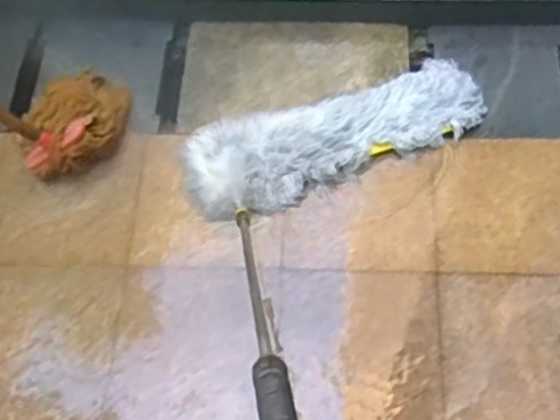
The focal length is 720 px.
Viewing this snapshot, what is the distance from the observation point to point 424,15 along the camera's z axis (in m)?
1.606

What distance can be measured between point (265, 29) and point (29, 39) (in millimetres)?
569

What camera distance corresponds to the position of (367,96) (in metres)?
1.493

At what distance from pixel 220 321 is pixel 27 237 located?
0.446 m

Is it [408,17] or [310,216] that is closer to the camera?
[310,216]

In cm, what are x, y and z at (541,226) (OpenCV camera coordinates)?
(51.2, 3.3, 137.5)

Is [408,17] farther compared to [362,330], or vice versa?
[408,17]

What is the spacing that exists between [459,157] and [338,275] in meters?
0.362

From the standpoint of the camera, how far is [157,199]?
4.991ft

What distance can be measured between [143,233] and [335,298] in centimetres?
41.7

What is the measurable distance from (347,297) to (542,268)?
379mm

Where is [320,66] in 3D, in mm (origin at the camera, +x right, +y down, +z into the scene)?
(93, -325, 1622)

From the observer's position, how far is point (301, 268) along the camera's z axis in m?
1.380

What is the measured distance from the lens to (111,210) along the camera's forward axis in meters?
1.513

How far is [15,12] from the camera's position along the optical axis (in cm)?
178.4

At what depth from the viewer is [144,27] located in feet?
5.616

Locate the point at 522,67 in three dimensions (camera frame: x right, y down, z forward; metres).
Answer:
(0.536, -0.314, 1.551)

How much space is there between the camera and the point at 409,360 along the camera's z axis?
1293 mm

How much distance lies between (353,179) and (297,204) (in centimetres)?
12.4

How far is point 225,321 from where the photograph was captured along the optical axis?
4.385 feet

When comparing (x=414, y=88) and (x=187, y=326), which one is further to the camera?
(x=414, y=88)
